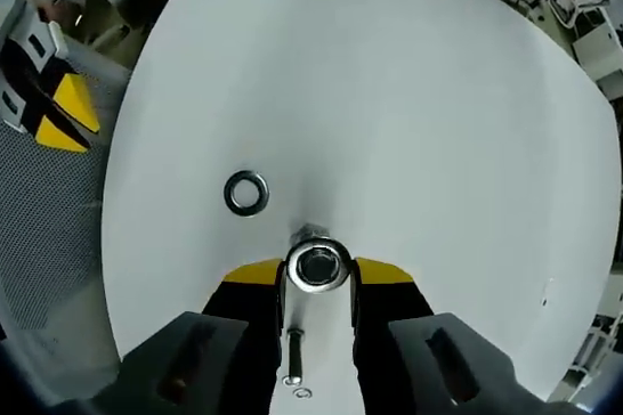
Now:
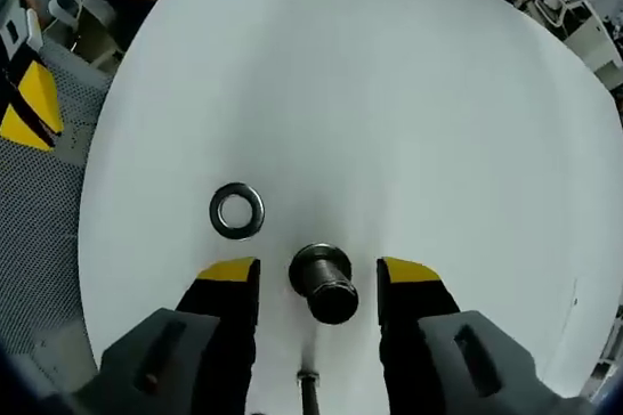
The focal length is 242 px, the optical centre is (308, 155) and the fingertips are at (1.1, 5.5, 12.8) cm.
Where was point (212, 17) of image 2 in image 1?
[225, 18]
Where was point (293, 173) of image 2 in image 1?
[294, 164]
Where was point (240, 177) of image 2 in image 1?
[249, 165]
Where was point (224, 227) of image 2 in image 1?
[235, 206]
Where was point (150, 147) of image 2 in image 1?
[169, 139]
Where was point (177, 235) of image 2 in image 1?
[195, 212]
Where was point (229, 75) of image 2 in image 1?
[240, 76]
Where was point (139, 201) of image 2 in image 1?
[161, 184]
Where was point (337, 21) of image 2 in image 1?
[339, 27]
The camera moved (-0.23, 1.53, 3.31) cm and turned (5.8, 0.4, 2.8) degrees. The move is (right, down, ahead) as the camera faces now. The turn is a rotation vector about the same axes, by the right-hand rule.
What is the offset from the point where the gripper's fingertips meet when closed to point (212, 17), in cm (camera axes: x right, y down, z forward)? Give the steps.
Match in image 1: (225, 18)
Lens distortion: too large to triangulate
Estimated depth ~ 19.0 cm
Right of the camera ~ -9.2 cm
Down from the camera ~ -13.2 cm
From the fingertips = (right, down, depth) - fingertips = (-9.2, -13.2, 19.0) - (1.1, 5.5, 12.8) = (-10.3, -18.7, 6.2) cm
Is that point where the fingertips would close? no
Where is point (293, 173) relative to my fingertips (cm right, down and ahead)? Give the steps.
Match in image 1: (294, 164)
Lens distortion: small
Corrected for the turn = (294, 164) rotated by (-5.8, -0.4, -2.8) degrees = (293, 189)
Disparity in y = 189 - 173 = 16 px
Pixels from centre = 189 - 155 = 34 px
Depth = (focal length * move down - pixels from centre * move ahead) / disparity = (242 * 1.53 - 34 * 3.31) / 16 = (370.26 - 112.54) / 16 = 257.72 / 16 = 16.1 cm
Right of the camera = (x - centre x) * depth / focal length = (293 - 308) * 16.1 / 242 = -1.0 cm
Down from the camera = (y - centre y) * depth / focal length = (173 - 155) * 16.1 / 242 = 1.2 cm
From the fingertips = (right, down, depth) - fingertips = (-1.0, 1.2, 16.1) - (1.1, 5.5, 12.8) = (-2.1, -4.3, 3.3) cm
Is that point where the fingertips would close? no
